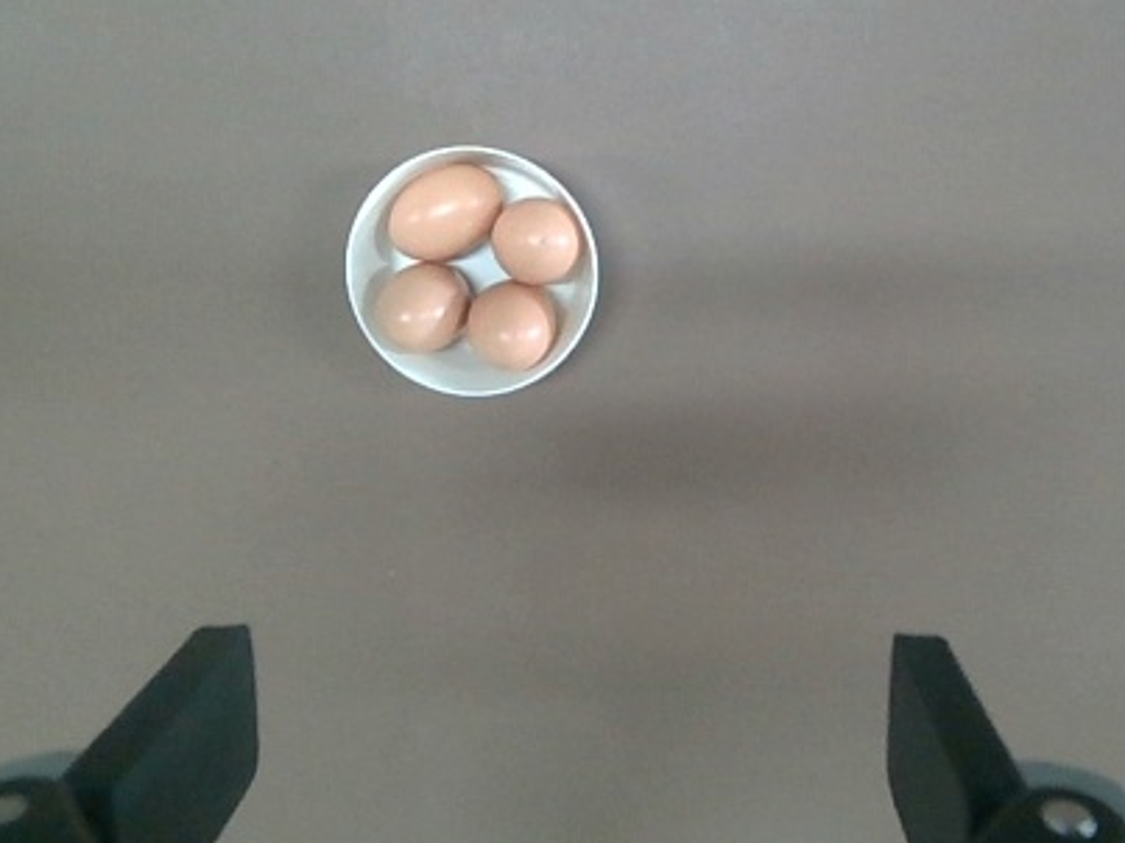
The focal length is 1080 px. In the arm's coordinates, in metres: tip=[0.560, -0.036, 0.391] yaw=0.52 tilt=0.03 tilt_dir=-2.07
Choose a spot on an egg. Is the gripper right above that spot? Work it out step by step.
Egg: at (445, 210)
Going straight down, the gripper lands at: (646, 279)
Gap right in the picture ≈ -0.094 m
Gap up in the picture ≈ 0.039 m
Picture right, in the arm's axes = (cos(yaw), sin(yaw)) = (cos(0.52), sin(0.52)) = (0.868, 0.497)
Picture up, in the arm's axes = (-sin(yaw), cos(yaw)) = (-0.497, 0.868)
Move = gap right × picture right + gap up × picture up = -0.094 × (0.868, 0.497) + 0.039 × (-0.497, 0.868) = (-0.101, -0.013) m
Target = tip + move = (0.560, -0.036) + (-0.101, -0.013) = (0.459, -0.049) m
Distance to move = √((-0.101)² + (-0.013)²) = 0.102 m
Lined up (within 0.02 m)? 0.102 ≥ 0.02, so no
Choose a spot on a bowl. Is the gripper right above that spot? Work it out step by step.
Bowl: at (372, 260)
Going straight down, the gripper lands at: (646, 279)
Gap right in the picture ≈ -0.133 m
Gap up in the picture ≈ 0.013 m
Picture right, in the arm's axes = (cos(yaw), sin(yaw)) = (cos(0.52), sin(0.52)) = (0.868, 0.497)
Picture up, in the arm's axes = (-sin(yaw), cos(yaw)) = (-0.497, 0.868)
Move = gap right × picture right + gap up × picture up = -0.133 × (0.868, 0.497) + 0.013 × (-0.497, 0.868) = (-0.122, -0.055) m
Target = tip + move = (0.560, -0.036) + (-0.122, -0.055) = (0.438, -0.091) m
Distance to move = √((-0.122)² + (-0.055)²) = 0.134 m
Lined up (within 0.02 m)? 0.134 ≥ 0.02, so no
